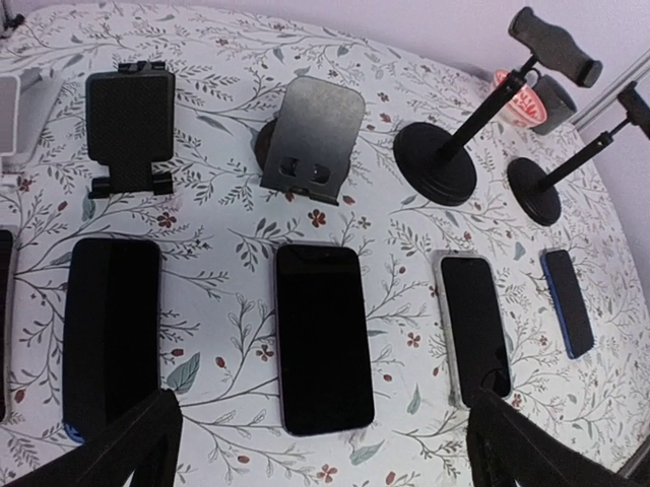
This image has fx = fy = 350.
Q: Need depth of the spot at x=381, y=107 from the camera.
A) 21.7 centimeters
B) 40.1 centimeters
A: B) 40.1 centimeters
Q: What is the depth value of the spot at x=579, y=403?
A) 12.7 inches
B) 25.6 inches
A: A) 12.7 inches
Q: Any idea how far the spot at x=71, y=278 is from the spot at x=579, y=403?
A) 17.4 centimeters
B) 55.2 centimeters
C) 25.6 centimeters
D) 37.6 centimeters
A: B) 55.2 centimeters
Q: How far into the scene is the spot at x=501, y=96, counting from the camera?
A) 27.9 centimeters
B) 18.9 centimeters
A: A) 27.9 centimeters
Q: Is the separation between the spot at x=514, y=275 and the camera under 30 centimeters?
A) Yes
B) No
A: B) No
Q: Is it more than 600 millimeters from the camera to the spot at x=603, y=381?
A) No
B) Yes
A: A) No
